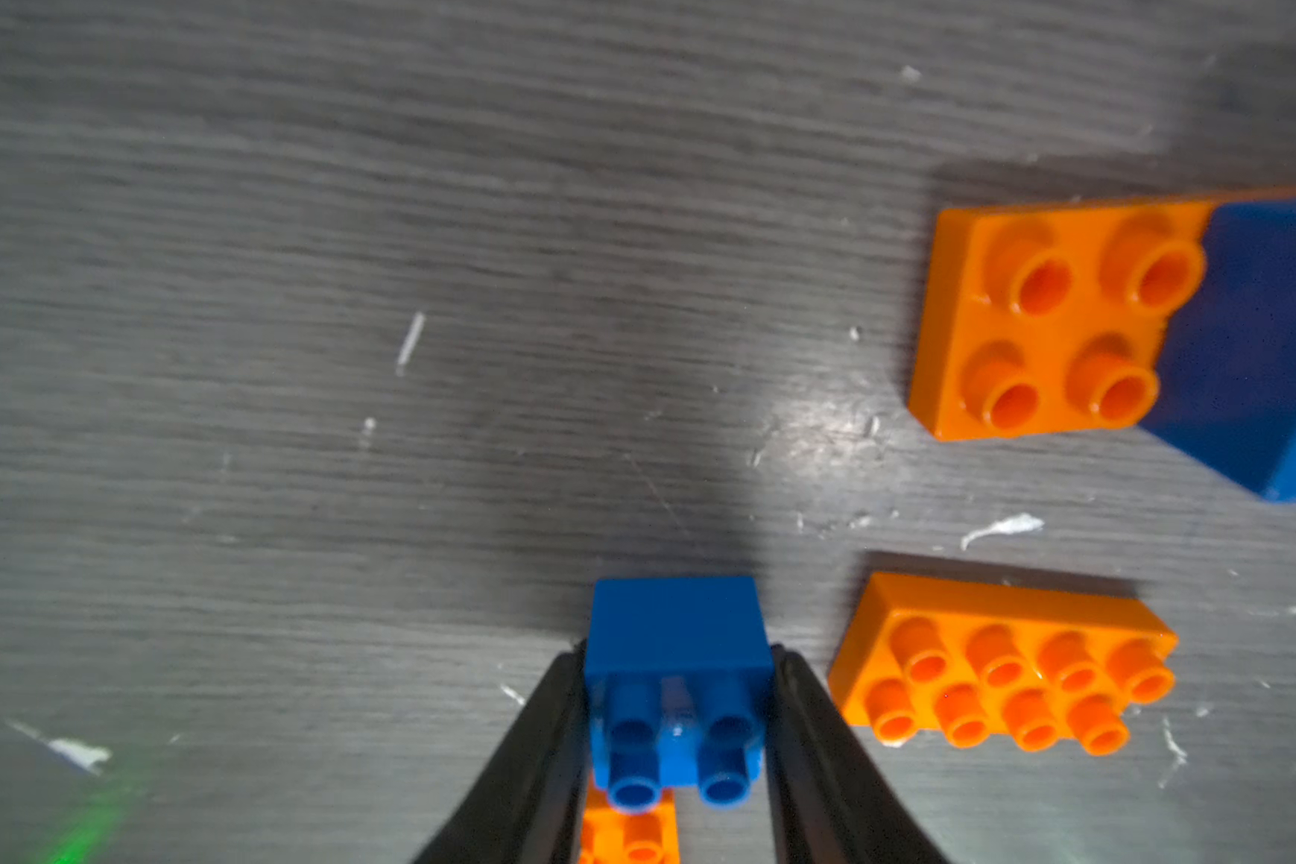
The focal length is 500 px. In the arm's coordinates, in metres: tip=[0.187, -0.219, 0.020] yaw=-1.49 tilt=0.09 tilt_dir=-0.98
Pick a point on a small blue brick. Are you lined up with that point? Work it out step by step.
Small blue brick: pixel (676, 643)
Going straight down, the gripper lands at: (665, 685)
Offset right in the image ≈ 0.002 m
Offset up in the image ≈ 0.019 m
Image right, in the arm's axes = (cos(yaw), sin(yaw)) = (cos(-1.49), sin(-1.49)) = (0.081, -0.997)
Image up, in the arm's axes = (-sin(yaw), cos(yaw)) = (0.997, 0.081)
Move = offset right × image right + offset up × image up = 0.002 × (0.081, -0.997) + 0.019 × (0.997, 0.081) = (0.019, 0.000) m
New position = tip + move = (0.187, -0.219) + (0.019, 0.000) = (0.206, -0.219) m
Distance to move = √(0.019² + 0.000²) = 0.019 m
Lined up (within 0.02 m)? 0.019 < 0.02, so yes
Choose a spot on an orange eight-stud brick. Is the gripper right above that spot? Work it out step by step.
Orange eight-stud brick: pixel (1001, 667)
Going straight down, the gripper lands at: (665, 685)
Offset right in the image ≈ 0.065 m
Offset up in the image ≈ 0.002 m
Image right, in the arm's axes = (cos(yaw), sin(yaw)) = (cos(-1.49), sin(-1.49)) = (0.081, -0.997)
Image up, in the arm's axes = (-sin(yaw), cos(yaw)) = (0.997, 0.081)
Move = offset right × image right + offset up × image up = 0.065 × (0.081, -0.997) + 0.002 × (0.997, 0.081) = (0.007, -0.065) m
New position = tip + move = (0.187, -0.219) + (0.007, -0.065) = (0.194, -0.284) m
Distance to move = √(0.007² + (-0.065)²) = 0.065 m
Lined up (within 0.02 m)? 0.065 ≥ 0.02, so no
